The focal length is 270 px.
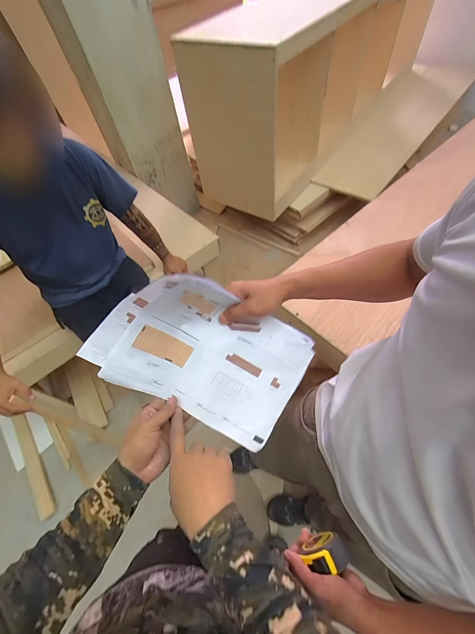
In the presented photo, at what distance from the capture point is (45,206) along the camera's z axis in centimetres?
79.2

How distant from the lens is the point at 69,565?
32.2 centimetres

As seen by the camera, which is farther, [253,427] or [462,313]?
[253,427]

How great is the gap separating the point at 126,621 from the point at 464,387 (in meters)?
0.475

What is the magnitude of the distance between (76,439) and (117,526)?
1.227m

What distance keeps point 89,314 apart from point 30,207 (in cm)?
43.3

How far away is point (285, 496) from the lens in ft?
3.618

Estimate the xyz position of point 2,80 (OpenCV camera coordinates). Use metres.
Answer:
(-0.494, -0.499, 0.560)

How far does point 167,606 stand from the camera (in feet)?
1.169

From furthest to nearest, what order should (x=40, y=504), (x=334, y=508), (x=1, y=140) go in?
(x=40, y=504), (x=1, y=140), (x=334, y=508)

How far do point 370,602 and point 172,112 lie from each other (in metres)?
2.203

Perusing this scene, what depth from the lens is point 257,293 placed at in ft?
1.394

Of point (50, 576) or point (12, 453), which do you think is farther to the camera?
point (12, 453)

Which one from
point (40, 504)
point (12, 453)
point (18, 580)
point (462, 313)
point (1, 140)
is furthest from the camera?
point (12, 453)

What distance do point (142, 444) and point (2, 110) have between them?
2.534ft

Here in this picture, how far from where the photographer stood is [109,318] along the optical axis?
360 mm

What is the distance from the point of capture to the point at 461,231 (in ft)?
0.800

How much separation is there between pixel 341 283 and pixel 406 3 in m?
2.333

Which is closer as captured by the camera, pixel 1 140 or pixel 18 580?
pixel 18 580

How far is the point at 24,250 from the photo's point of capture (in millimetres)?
844

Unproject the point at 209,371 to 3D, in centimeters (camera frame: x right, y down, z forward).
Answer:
(-4.7, 9.0, 44.0)

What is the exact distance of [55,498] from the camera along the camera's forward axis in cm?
119.2

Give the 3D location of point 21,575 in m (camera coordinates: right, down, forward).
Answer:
(-0.247, 0.296, 0.305)
